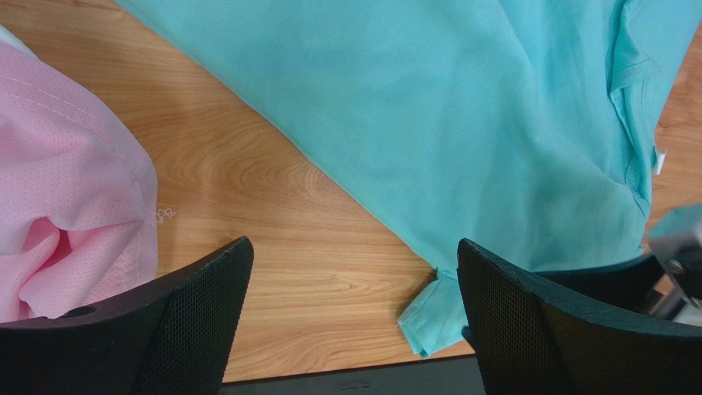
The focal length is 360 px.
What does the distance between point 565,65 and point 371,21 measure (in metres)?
0.18

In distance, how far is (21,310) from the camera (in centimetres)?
13.6

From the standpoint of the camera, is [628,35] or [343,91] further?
[628,35]

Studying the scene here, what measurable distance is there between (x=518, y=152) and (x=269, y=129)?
0.680 feet

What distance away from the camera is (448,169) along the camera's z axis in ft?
0.94

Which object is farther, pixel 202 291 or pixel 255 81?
pixel 255 81

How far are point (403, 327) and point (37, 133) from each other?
276mm

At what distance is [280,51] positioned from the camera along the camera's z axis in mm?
223

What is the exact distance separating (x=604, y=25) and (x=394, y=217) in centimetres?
24.5

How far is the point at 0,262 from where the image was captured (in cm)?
12.4

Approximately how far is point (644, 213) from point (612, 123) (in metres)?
0.10

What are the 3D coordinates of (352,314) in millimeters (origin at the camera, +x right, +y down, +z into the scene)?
(-3, 94, 295)

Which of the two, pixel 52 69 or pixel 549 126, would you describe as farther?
pixel 549 126

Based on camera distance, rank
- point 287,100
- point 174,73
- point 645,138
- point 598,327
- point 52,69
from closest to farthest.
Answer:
point 598,327 → point 52,69 → point 174,73 → point 287,100 → point 645,138

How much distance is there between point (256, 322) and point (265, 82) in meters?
0.17

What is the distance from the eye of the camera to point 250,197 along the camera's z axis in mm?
242

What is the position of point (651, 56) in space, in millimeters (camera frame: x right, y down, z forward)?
(267, -130, 318)

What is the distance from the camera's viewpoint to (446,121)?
0.27 meters

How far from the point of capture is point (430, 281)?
0.31 meters

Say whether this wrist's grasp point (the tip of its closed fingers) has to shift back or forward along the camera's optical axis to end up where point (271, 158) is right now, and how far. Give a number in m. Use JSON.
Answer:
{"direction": "forward", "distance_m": 0.090}

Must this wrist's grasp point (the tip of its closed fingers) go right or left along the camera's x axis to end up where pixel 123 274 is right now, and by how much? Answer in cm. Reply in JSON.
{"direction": "left", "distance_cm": 9.1}

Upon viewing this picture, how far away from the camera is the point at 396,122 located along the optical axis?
26.1cm

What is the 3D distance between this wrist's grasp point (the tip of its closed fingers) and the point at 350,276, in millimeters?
141

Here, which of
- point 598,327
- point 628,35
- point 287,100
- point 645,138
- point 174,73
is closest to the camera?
point 598,327

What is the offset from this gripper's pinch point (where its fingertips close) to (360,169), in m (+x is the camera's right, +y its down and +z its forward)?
(0.004, -0.042, 0.113)

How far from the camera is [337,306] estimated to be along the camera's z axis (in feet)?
0.95

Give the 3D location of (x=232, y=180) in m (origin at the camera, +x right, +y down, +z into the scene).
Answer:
(-0.081, -0.014, 0.235)
